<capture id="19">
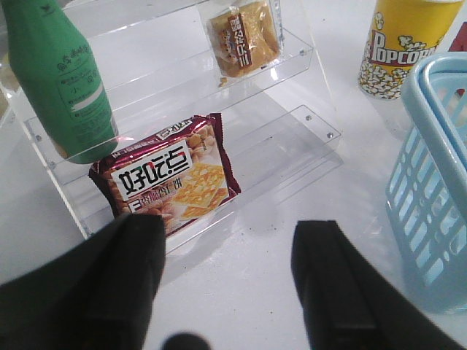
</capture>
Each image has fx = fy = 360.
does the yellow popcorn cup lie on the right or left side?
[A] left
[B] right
[B]
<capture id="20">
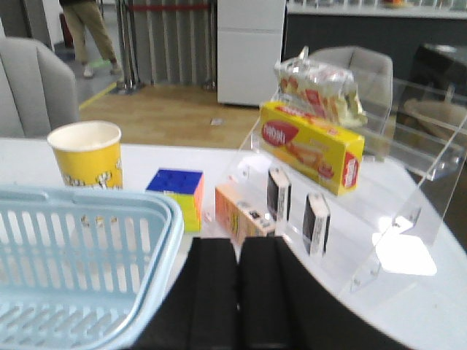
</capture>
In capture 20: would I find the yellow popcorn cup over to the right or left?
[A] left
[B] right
[A]
